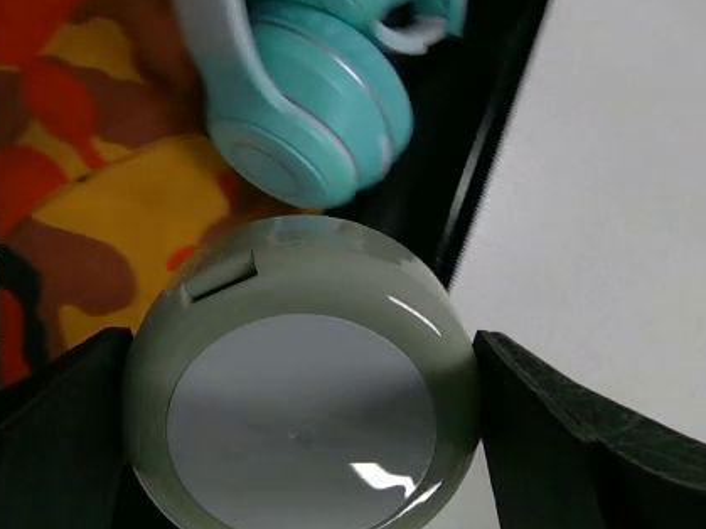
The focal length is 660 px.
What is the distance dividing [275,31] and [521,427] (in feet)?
0.570

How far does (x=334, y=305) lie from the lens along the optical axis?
121mm

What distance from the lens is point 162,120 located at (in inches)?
10.44

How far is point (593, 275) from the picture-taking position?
0.466 metres

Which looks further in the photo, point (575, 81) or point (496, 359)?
point (575, 81)

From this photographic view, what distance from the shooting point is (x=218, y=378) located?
121 millimetres

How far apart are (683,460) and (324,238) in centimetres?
7.6

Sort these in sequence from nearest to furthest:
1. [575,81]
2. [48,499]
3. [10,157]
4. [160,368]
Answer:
1. [48,499]
2. [160,368]
3. [10,157]
4. [575,81]

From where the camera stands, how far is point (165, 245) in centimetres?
26.8

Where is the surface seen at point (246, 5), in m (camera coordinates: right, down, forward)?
(-0.039, -0.096, 0.243)

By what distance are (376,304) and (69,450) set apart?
0.058 m

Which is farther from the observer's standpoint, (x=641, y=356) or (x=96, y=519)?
(x=641, y=356)

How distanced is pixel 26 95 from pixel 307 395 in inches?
7.59

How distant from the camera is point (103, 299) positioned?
10.28 inches

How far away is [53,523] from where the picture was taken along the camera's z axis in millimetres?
97

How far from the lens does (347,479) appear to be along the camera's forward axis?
0.129 meters

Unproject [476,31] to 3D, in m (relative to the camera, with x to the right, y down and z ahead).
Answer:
(0.059, -0.113, 0.321)

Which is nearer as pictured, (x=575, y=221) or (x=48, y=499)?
(x=48, y=499)

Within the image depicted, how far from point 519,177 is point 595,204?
66mm

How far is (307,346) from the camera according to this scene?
122mm

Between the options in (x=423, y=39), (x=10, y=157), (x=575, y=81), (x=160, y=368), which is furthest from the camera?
(x=575, y=81)

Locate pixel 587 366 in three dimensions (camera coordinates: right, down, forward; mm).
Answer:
(165, 72, 469)
